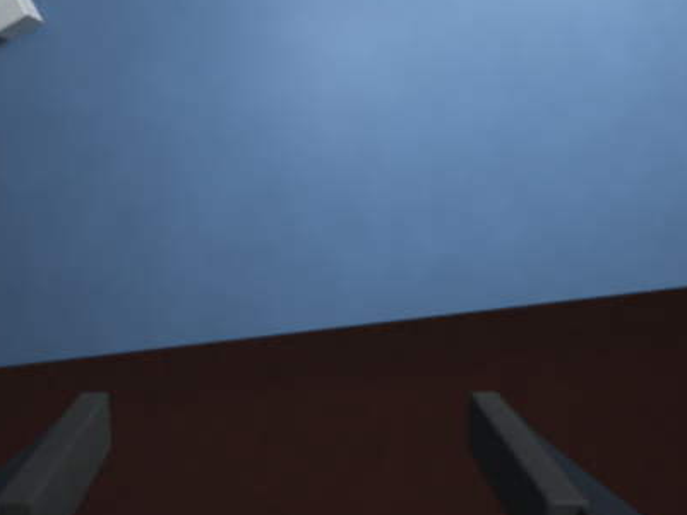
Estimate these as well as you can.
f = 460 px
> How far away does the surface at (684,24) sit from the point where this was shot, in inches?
The surface at (684,24) sits about 14.6 inches away.
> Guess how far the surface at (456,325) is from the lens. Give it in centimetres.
It's 139.0 centimetres away.
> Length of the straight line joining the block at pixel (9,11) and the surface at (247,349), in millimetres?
Somewhere around 1137 millimetres.
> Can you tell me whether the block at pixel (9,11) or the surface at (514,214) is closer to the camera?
The block at pixel (9,11) is nearer.
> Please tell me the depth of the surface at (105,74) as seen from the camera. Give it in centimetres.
The surface at (105,74) sits about 32.4 centimetres away.
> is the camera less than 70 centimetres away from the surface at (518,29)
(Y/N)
Y
